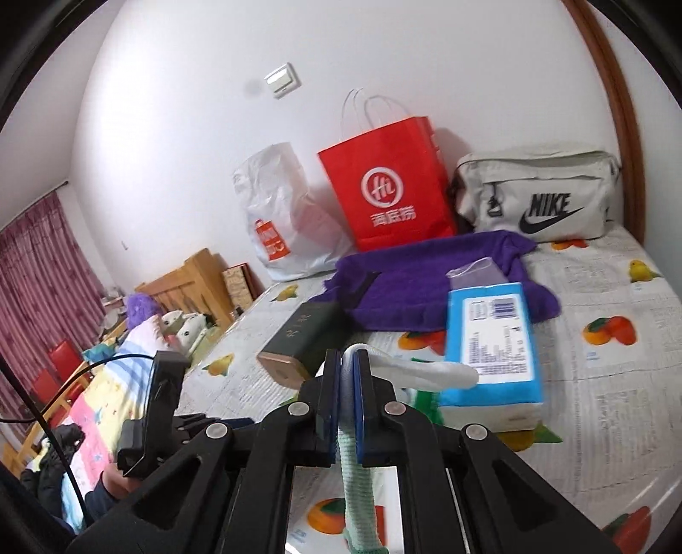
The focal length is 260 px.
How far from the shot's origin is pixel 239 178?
0.537 meters

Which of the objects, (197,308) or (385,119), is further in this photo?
(197,308)

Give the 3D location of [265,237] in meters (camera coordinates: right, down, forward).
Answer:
(-0.191, -0.124, 0.594)

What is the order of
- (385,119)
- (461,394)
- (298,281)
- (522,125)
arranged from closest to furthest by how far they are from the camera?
(461,394) < (522,125) < (385,119) < (298,281)

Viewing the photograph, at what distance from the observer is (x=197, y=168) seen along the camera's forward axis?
2.690 ft

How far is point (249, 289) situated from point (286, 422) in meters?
1.009

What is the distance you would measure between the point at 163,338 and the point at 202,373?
0.837m

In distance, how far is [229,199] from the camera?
0.843 meters

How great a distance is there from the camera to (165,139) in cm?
79.8

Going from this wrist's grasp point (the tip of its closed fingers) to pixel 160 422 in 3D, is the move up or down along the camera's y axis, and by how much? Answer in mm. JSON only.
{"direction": "down", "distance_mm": 72}

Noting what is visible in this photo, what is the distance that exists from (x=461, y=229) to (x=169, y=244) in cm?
140.7

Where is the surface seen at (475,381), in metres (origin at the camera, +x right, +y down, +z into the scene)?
(0.092, 0.065, 0.164)

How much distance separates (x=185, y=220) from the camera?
101.7 cm

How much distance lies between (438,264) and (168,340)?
122.4cm

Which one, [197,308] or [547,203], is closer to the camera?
[547,203]

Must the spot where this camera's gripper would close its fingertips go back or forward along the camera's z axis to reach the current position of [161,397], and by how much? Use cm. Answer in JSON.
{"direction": "forward", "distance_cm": 3.0}

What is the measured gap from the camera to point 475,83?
0.383 meters

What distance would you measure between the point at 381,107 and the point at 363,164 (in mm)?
180

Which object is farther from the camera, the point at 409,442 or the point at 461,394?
the point at 461,394

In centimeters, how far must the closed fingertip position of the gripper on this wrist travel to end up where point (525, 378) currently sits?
15.1

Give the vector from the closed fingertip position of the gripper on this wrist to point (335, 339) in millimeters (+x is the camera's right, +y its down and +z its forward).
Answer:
(-17, 32, 233)

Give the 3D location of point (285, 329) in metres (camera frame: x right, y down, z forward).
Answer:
(-0.086, 0.056, 0.364)

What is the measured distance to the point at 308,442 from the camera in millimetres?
66

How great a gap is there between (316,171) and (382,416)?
2.290ft

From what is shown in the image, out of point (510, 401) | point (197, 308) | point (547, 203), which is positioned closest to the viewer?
point (510, 401)

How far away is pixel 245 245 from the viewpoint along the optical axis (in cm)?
94.1

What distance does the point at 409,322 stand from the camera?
34.5 centimetres
